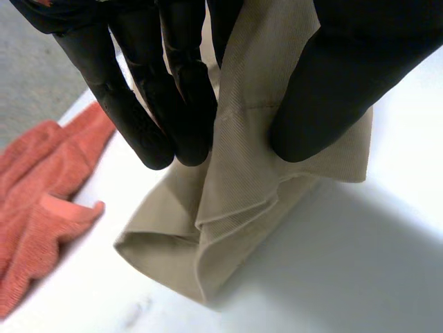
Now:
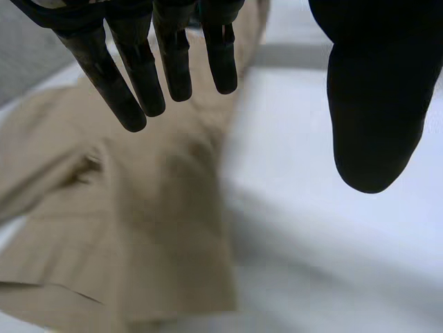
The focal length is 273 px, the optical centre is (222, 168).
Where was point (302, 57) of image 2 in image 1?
out of view
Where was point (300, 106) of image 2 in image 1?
out of view
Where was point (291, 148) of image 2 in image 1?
out of view
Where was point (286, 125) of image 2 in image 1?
out of view
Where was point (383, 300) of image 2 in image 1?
out of view
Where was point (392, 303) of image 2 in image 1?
out of view
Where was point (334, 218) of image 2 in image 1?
out of view
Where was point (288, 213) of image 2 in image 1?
out of view
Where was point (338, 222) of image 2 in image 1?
out of view
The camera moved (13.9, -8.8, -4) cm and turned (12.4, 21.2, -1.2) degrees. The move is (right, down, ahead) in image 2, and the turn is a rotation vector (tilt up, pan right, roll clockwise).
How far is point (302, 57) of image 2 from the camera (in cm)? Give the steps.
Same point in image 1: out of view, so can't triangulate
Estimated depth ~ 38.8 cm
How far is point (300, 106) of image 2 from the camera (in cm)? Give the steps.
Same point in image 1: out of view, so can't triangulate
Estimated depth ~ 32.2 cm
